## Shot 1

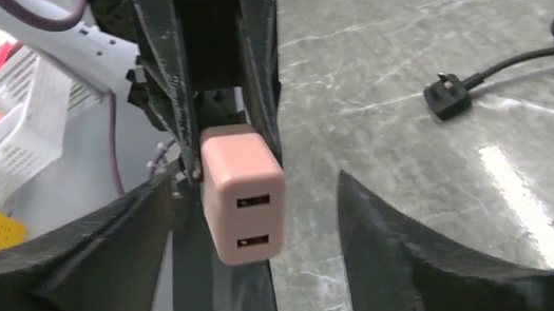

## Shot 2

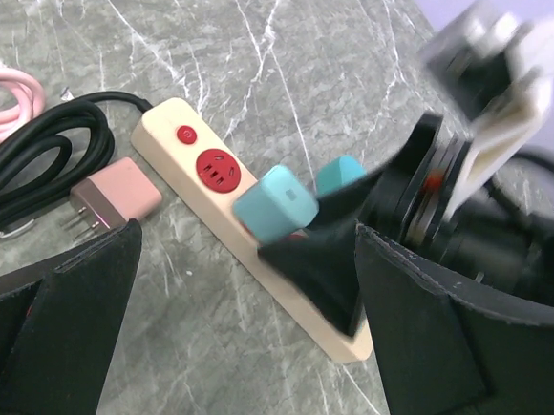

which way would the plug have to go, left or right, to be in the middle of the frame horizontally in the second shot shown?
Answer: Right
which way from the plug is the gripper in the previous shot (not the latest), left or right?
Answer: Left
